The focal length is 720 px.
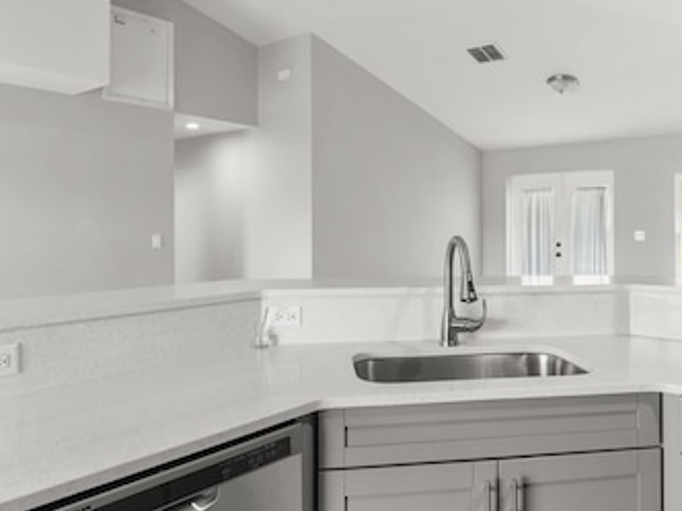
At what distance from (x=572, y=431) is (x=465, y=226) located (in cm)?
731

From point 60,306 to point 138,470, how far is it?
81 cm

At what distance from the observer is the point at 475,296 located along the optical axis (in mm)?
2272

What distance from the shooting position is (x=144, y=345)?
2058 mm

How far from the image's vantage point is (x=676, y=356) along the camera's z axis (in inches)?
82.1

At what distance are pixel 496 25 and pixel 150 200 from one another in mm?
3301

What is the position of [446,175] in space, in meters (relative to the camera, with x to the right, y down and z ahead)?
(1.29, -0.97, 8.55)

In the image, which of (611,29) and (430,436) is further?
(611,29)

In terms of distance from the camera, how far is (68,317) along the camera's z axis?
1882mm

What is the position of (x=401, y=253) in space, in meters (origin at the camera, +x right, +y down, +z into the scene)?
(0.69, -0.03, 7.97)

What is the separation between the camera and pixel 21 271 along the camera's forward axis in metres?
5.43

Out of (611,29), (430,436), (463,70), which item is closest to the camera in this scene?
(430,436)

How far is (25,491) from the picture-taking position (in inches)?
46.1

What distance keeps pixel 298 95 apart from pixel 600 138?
3.56 metres

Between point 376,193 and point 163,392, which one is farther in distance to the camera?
point 376,193

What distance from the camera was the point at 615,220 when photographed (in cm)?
811

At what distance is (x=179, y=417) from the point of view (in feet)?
5.12

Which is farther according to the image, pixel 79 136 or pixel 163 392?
pixel 79 136

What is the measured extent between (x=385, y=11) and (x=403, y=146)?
2.01 m

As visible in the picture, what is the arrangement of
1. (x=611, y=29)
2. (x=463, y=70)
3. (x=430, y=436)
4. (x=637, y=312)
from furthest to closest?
(x=463, y=70) → (x=611, y=29) → (x=637, y=312) → (x=430, y=436)

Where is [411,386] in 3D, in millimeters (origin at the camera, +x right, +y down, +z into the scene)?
(177, 322, 1768)

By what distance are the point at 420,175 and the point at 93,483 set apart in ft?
23.5

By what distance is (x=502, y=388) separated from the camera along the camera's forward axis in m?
1.73
